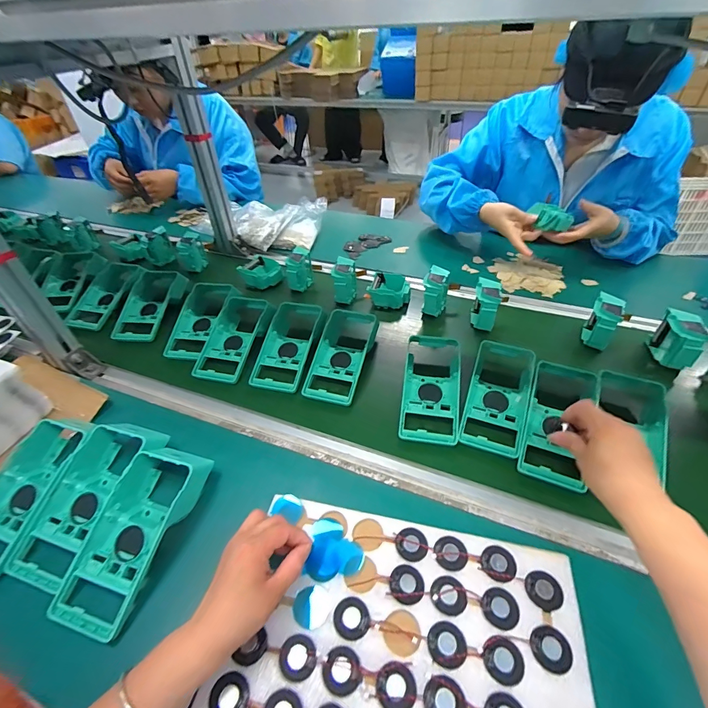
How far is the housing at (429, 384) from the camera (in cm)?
55.7
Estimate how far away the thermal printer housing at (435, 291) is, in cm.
71.4
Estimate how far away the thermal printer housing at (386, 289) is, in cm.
76.1
